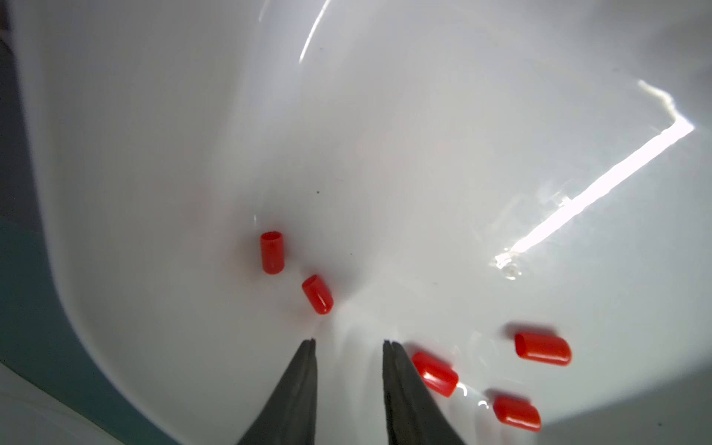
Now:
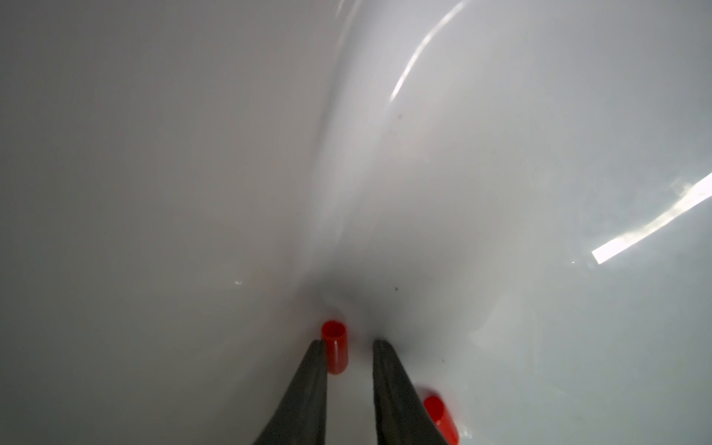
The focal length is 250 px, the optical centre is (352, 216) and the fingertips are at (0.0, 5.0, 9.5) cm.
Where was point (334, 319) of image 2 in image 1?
[272, 230]
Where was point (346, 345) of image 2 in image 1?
[282, 248]
